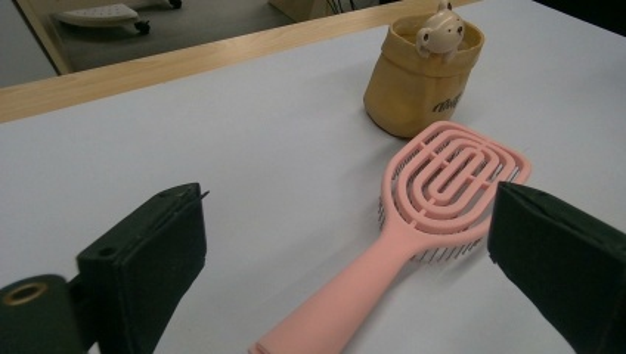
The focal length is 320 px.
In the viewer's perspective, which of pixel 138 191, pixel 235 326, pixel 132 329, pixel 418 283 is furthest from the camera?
pixel 138 191

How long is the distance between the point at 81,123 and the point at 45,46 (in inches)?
42.98

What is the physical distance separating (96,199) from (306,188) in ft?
0.466

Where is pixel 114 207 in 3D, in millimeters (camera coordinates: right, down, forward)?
(-132, 20, 211)

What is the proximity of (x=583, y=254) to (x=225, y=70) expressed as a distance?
329mm

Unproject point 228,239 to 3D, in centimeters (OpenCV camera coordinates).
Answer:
(-5.4, 3.9, 20.1)

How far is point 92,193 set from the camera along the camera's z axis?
0.711ft

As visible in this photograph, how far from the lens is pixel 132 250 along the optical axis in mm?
63

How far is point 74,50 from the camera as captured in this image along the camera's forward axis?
1453mm

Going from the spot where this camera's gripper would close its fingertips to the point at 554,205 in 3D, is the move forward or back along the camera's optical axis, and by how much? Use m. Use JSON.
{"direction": "back", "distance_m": 0.040}

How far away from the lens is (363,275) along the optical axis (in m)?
0.161

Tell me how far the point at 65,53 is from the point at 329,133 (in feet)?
5.416

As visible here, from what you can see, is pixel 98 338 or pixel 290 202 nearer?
pixel 98 338

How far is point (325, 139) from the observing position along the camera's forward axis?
270 millimetres

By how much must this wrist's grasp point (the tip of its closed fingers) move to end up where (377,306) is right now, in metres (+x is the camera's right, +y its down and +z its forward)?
(0.026, 0.065, 0.066)

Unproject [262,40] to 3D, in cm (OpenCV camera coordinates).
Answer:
(-6.8, -18.0, 42.0)

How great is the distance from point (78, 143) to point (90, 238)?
9.4cm

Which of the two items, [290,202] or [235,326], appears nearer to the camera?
[235,326]

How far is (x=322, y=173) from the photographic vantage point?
244 mm

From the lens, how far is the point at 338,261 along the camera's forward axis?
0.196 metres

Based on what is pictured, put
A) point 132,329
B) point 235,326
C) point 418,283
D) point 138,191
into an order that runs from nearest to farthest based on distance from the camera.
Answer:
point 132,329, point 235,326, point 418,283, point 138,191

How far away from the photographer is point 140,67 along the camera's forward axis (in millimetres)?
357

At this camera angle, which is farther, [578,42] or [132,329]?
[578,42]

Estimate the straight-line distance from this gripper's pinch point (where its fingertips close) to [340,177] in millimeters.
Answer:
130

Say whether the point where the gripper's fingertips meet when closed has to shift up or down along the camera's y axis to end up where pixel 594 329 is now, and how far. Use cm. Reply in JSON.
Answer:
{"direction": "down", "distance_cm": 2.2}

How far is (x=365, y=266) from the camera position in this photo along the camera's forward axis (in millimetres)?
165

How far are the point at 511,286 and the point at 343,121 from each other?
17.7 centimetres
